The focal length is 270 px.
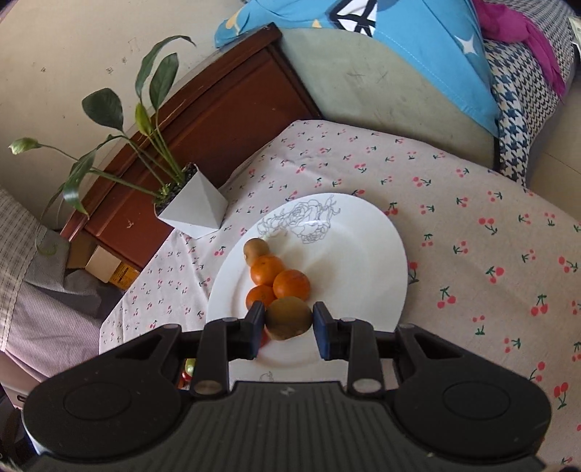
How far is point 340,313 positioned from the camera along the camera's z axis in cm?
20.3

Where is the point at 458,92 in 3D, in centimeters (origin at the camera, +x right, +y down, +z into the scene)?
(16.6, -14.7, 19.2)

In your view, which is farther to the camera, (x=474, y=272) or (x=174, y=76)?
(x=174, y=76)

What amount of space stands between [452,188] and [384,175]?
7.5 centimetres

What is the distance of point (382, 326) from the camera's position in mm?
171

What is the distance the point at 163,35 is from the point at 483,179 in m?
0.810

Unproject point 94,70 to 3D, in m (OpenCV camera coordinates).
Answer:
(-0.534, -0.484, 0.491)

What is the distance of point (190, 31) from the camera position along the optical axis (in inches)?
21.67

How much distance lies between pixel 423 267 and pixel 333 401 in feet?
0.545

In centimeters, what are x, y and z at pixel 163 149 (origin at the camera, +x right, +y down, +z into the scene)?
(-16.2, -12.5, 31.6)

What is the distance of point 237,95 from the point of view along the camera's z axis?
381 millimetres

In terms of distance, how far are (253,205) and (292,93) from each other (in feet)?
0.726

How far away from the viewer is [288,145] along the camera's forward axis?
0.409 metres

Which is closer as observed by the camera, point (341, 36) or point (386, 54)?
point (386, 54)

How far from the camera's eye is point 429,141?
11.19 inches

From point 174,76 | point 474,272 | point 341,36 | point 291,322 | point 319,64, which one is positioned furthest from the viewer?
point 319,64

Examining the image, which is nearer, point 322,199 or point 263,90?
point 322,199

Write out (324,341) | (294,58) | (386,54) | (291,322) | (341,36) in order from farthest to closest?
1. (294,58)
2. (341,36)
3. (386,54)
4. (291,322)
5. (324,341)

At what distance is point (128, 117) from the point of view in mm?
618

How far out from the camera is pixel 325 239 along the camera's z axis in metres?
0.254

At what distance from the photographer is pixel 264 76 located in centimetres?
38.1

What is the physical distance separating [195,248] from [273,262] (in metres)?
0.198

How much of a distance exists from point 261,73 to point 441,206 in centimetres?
34.7
